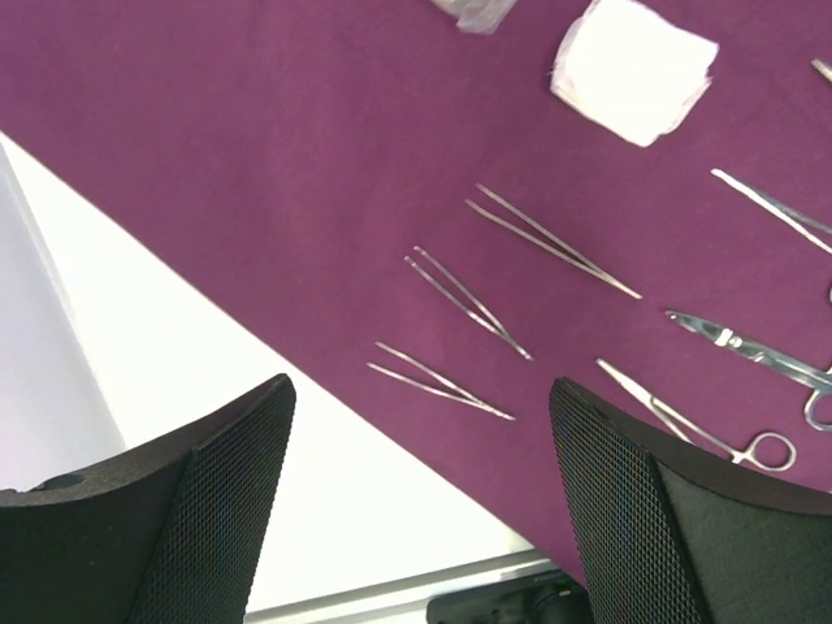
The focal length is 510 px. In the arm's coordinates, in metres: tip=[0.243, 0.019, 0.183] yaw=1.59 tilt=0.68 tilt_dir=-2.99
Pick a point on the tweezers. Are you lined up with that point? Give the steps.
Tweezers: at (442, 380)
Going straight down, the gripper lands at: (453, 296)
Gap right in the image ≈ -0.006 m
Gap up in the image ≈ -0.055 m
Image right, in the arm's axes = (cos(yaw), sin(yaw)) = (cos(1.59), sin(1.59)) = (-0.019, 1.000)
Image up, in the arm's axes = (-sin(yaw), cos(yaw)) = (-1.000, -0.019)
Move = gap right × image right + gap up × image up = -0.006 × (-0.019, 1.000) + (-0.055) × (-1.000, -0.019) = (0.055, -0.005) m
Target = tip + move = (0.243, 0.019) + (0.055, -0.005) = (0.298, 0.014) m
Length of the move = √(0.055² + (-0.005)²) = 0.055 m
Lined up (within 0.02 m)? 0.055 ≥ 0.02, so no
